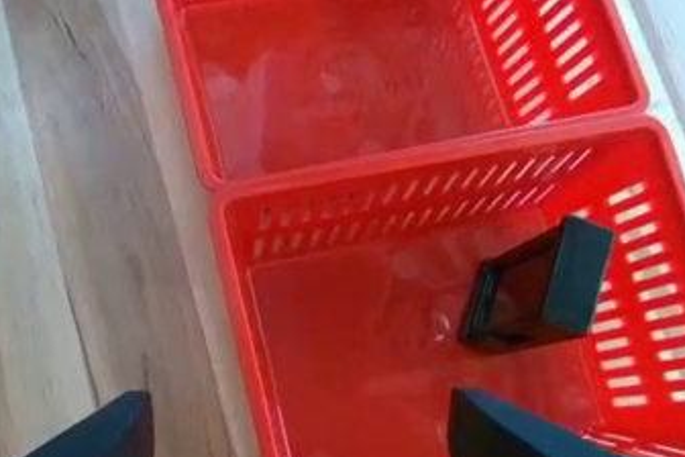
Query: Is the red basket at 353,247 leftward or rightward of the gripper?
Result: That's right.
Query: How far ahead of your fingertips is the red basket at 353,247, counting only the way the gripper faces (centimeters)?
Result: About 14.8 cm, forward only.
